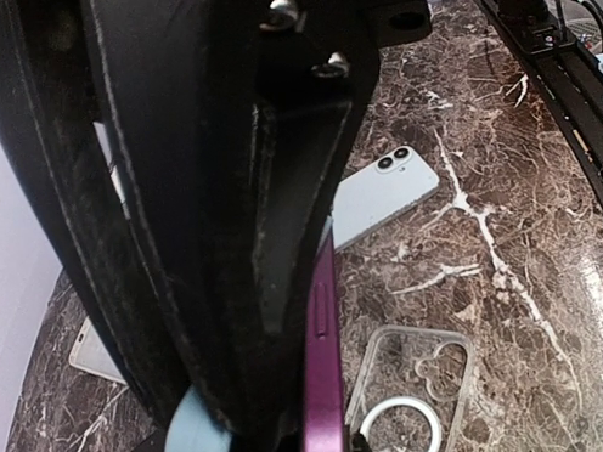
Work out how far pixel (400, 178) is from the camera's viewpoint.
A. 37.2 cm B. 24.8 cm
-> A.
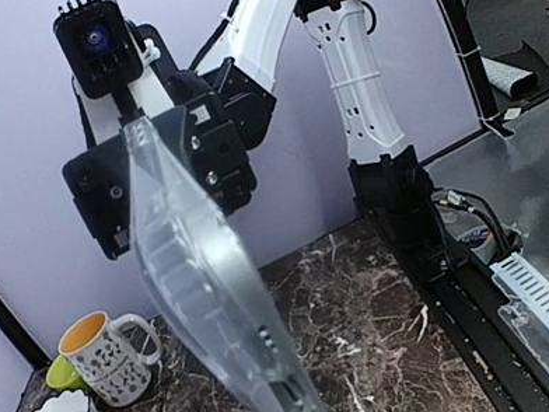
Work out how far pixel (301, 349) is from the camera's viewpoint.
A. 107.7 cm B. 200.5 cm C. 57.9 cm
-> C.
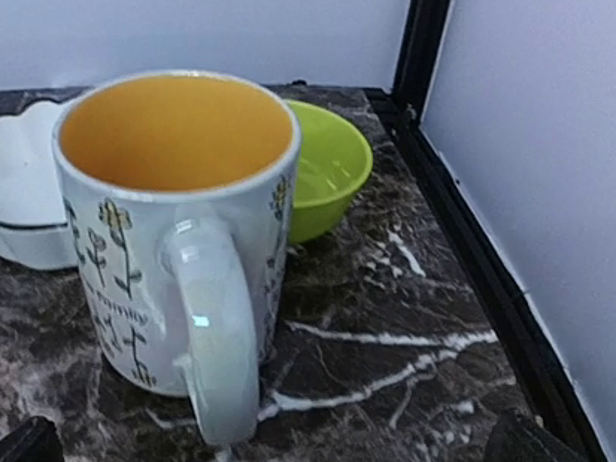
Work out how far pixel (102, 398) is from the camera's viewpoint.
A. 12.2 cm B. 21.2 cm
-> B.
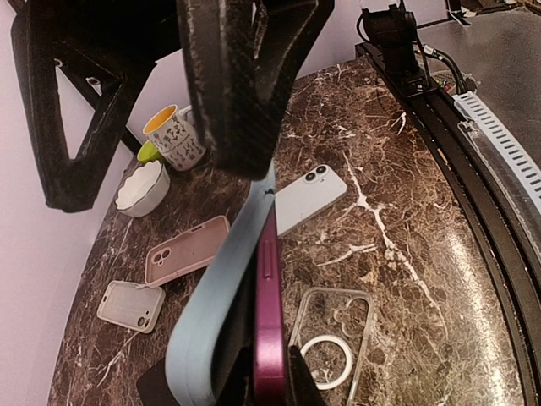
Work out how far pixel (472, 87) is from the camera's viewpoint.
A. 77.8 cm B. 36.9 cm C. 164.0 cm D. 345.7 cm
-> B.
